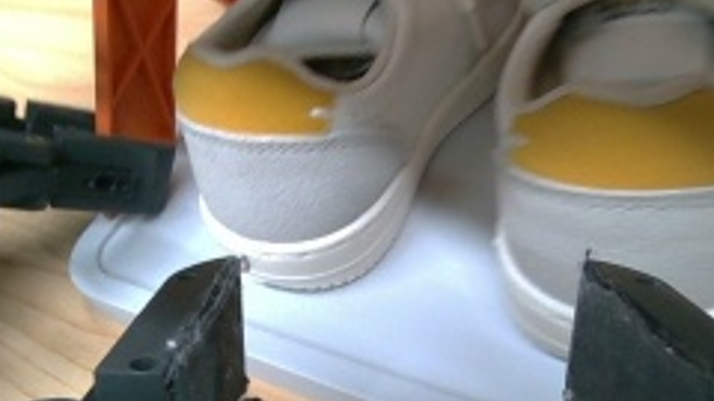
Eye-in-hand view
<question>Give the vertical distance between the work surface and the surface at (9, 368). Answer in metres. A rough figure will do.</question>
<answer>about 0.00m</answer>
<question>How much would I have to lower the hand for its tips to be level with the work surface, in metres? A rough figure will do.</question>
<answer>about 0.06m</answer>
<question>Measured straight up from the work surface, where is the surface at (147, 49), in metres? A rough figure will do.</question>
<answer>about 0.05m</answer>
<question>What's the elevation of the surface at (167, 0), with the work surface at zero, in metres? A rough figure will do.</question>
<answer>about 0.05m</answer>
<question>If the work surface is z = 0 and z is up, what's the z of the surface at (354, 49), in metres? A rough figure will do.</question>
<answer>about 0.06m</answer>
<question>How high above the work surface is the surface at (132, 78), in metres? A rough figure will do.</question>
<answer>about 0.04m</answer>
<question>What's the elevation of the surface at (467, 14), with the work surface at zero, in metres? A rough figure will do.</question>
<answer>about 0.06m</answer>
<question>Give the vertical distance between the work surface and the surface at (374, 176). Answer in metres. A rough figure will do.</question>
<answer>about 0.04m</answer>
